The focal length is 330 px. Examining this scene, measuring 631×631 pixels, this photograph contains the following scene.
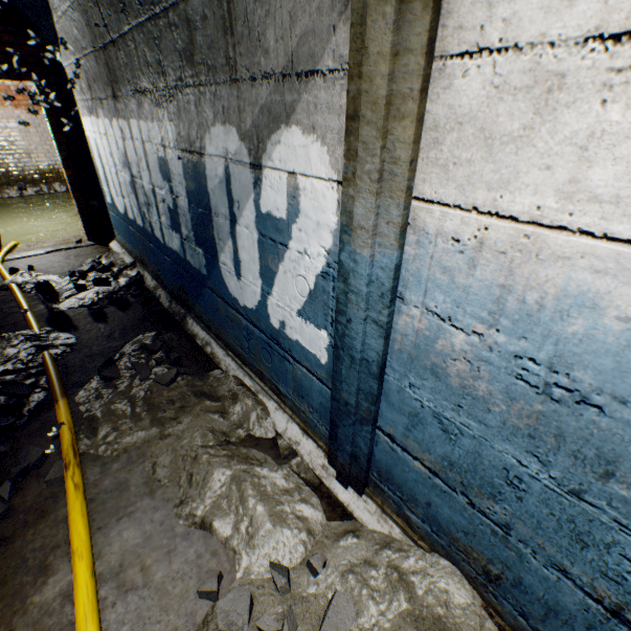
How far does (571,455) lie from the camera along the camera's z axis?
34.8 inches

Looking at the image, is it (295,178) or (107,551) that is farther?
(107,551)

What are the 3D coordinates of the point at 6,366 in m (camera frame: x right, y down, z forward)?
(-2.41, 0.40, 2.61)

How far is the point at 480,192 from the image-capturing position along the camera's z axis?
2.75 ft

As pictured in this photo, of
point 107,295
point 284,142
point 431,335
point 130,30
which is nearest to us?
point 431,335

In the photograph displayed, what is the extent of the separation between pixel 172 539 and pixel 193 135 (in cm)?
218

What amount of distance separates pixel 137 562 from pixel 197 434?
661 millimetres

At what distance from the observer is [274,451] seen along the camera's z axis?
209 centimetres

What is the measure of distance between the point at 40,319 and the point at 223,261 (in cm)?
246

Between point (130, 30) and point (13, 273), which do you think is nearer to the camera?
point (130, 30)

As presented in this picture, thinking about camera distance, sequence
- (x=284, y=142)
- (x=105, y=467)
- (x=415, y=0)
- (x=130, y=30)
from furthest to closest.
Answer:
(x=130, y=30), (x=105, y=467), (x=284, y=142), (x=415, y=0)

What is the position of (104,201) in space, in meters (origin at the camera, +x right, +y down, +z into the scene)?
(-3.07, -1.66, 4.80)

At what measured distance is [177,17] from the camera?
1634mm

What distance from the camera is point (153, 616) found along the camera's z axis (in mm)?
1410

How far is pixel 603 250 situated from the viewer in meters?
0.69

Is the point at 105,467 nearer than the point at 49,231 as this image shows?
Yes

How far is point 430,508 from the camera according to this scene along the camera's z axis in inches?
55.0

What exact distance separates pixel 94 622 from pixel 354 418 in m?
1.31

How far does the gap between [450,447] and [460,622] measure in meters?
0.69

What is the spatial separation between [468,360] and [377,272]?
0.40 meters

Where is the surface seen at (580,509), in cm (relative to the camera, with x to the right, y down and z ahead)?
(71, 52, 92)

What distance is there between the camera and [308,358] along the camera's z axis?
1.77 m

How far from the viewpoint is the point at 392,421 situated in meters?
1.40
